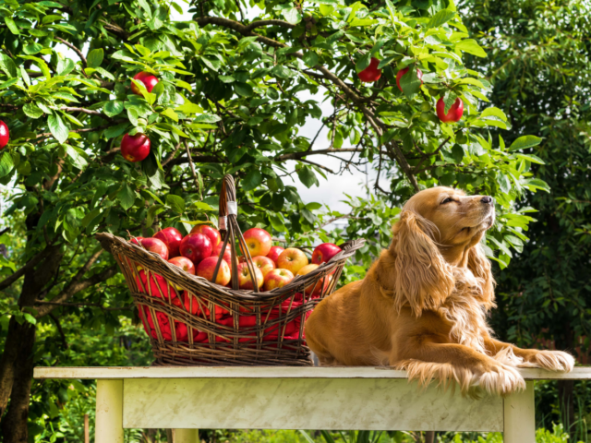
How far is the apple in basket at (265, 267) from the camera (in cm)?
339.7
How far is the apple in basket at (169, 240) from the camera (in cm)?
337.9
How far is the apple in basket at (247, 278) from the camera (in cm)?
329.7
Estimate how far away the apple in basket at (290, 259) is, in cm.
345.9
